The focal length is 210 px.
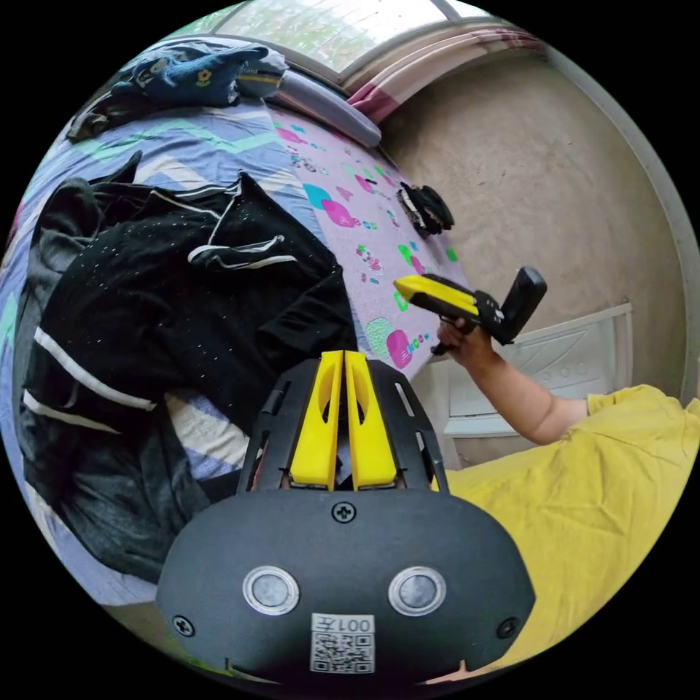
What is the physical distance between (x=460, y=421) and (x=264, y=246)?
6.705ft

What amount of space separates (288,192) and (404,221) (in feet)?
2.394

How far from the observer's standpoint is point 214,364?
0.192 metres

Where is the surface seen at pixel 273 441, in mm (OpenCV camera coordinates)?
(-30, 32, 71)

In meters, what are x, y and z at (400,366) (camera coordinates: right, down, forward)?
(0.121, 0.026, 0.521)

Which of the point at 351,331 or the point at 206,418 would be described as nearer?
the point at 206,418

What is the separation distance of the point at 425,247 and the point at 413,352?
2.325ft

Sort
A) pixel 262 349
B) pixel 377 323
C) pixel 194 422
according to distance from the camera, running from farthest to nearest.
pixel 377 323 > pixel 262 349 > pixel 194 422

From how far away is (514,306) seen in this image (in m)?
0.229

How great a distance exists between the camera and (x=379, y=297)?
539 millimetres

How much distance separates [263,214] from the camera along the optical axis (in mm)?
275

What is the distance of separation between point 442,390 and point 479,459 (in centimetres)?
79.0

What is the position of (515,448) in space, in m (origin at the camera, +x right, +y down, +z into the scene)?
(1.385, 0.790, 1.319)

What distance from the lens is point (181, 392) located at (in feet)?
0.561

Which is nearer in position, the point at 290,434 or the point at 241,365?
the point at 290,434

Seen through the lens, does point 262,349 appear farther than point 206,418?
Yes

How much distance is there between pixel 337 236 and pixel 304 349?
0.387 m

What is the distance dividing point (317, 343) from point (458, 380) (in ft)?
6.378

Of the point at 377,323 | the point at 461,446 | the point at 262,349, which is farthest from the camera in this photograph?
the point at 461,446

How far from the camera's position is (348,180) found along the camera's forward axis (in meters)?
0.625

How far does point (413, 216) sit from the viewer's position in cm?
91.9

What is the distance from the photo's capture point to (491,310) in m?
0.253

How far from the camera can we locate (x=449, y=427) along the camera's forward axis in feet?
5.835
